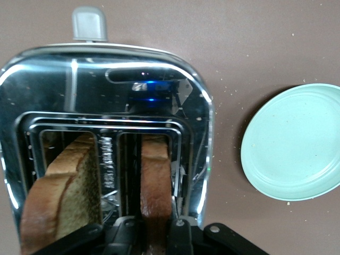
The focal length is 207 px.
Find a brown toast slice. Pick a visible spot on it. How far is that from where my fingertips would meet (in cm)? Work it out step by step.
Where the fingertips would meet: pixel (159, 207), depth ≈ 16.4 cm
Brown toast slice: pixel (155, 181), depth ≈ 13.1 cm
Forward = object depth - fingertip depth = 13.1 - 16.4 = -3.3 cm
Right of the fingertips ≈ 0.0 cm
Down from the fingertips ≈ -2.9 cm
Distance = √(forward² + right² + down²) = √((-3.3)² + 0.0² + (-2.9)²) = 4.4 cm
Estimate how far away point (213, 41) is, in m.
0.293
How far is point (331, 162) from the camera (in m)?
0.347
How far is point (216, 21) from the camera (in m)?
0.285
